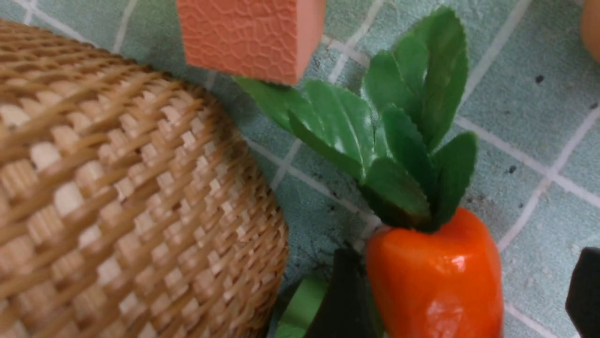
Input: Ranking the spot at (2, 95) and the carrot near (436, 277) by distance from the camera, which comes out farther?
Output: The carrot near (436, 277)
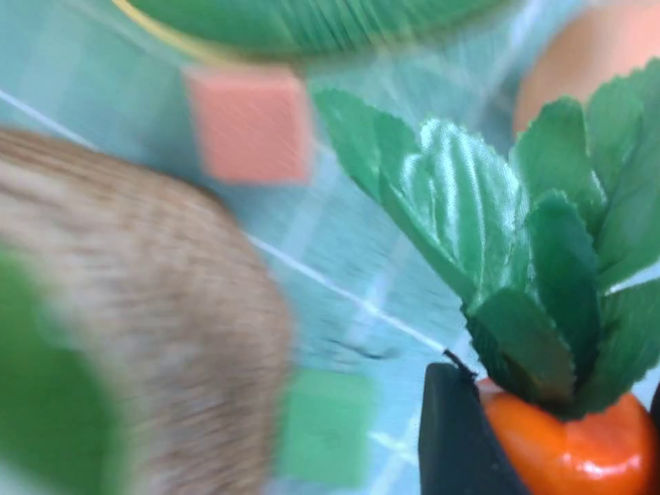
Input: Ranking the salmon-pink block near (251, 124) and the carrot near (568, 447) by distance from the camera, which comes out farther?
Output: The salmon-pink block
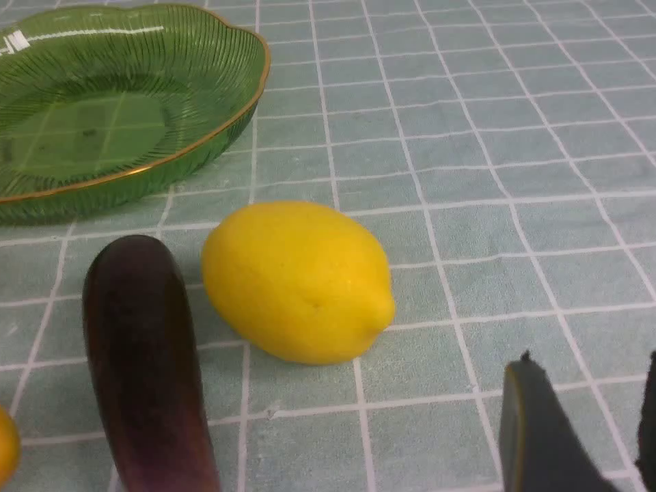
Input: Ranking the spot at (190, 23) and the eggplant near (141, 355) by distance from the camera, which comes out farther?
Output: The spot at (190, 23)
